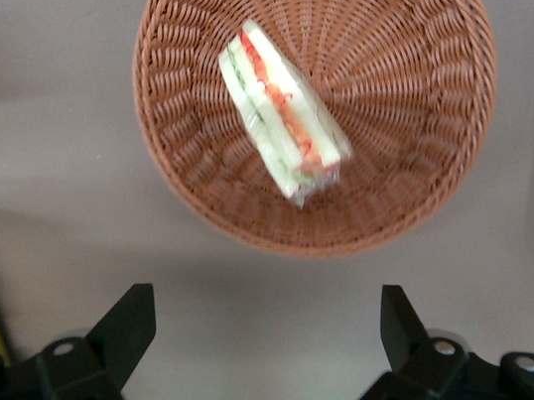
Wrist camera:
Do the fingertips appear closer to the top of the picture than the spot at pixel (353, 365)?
Yes.
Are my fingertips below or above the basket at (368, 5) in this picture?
Below.
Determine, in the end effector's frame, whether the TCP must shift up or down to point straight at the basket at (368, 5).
Up.
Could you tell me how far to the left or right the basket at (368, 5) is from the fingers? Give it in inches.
Right 2.8 in.
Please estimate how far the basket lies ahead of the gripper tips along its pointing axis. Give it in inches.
Approx. 7.3 in.
